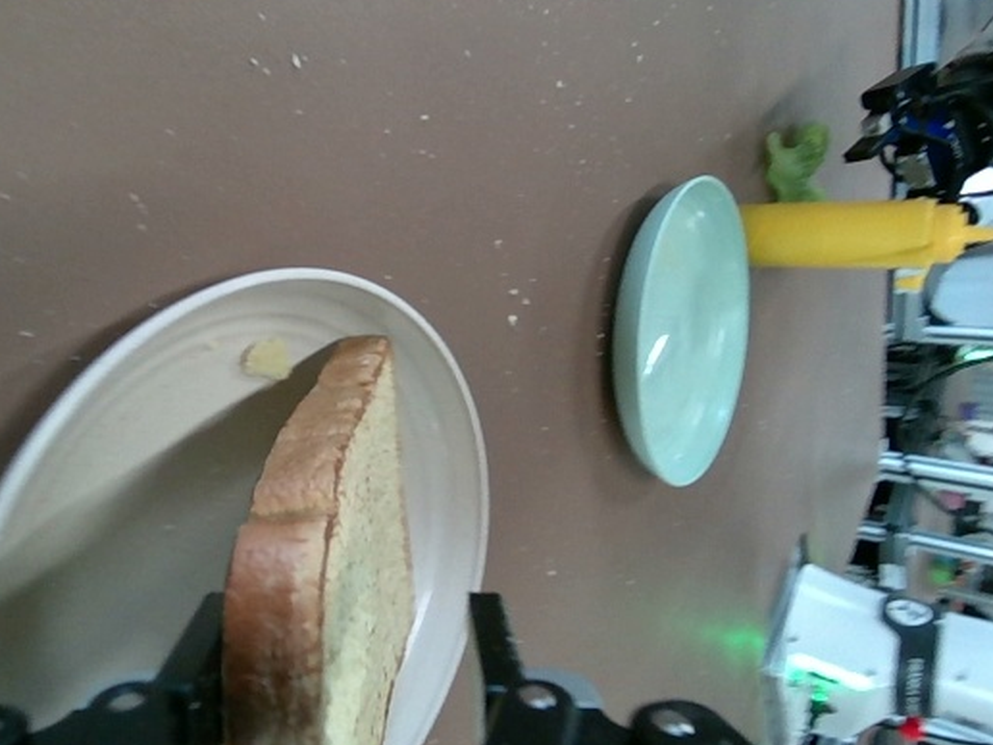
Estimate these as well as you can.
the bread slice @ (328, 593) alignment move from the tool axis (millimetres; positive means left and down) ... (+3, -19)
distance from camera to the bread slice @ (328, 593) (millimetres) ... 138
